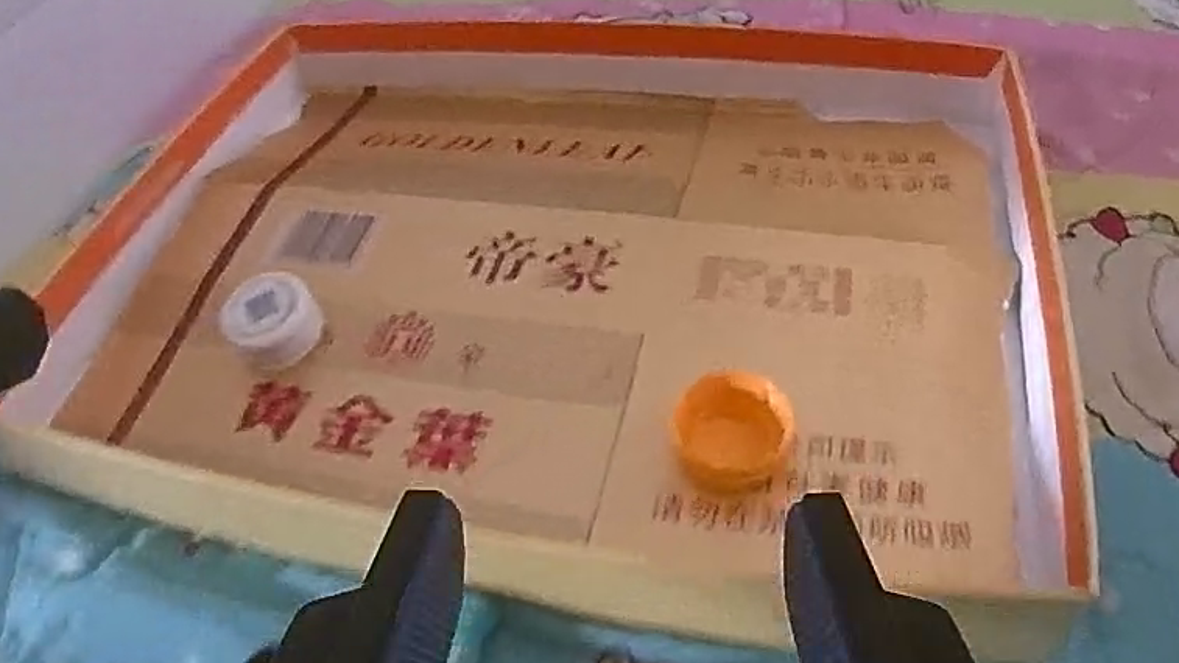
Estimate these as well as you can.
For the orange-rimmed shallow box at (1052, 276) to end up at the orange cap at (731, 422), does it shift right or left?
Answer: left
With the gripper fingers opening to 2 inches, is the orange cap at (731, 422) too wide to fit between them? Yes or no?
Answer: No
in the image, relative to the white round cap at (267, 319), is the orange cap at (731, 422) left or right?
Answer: right
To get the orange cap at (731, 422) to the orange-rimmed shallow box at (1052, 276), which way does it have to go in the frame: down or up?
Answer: up
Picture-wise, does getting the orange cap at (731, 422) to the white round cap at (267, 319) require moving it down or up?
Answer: up
